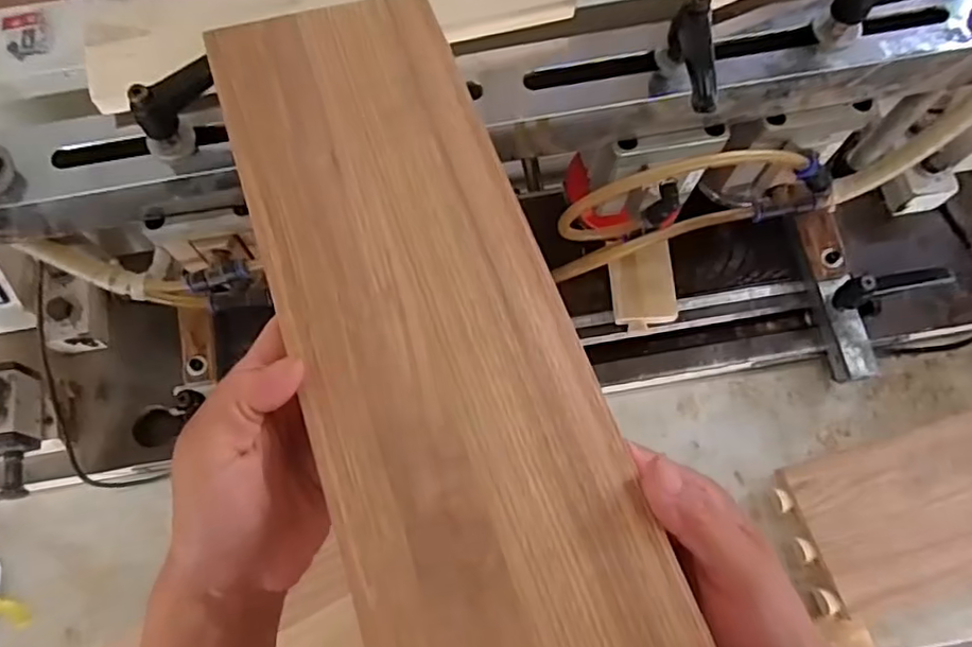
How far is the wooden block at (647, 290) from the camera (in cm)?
53.5
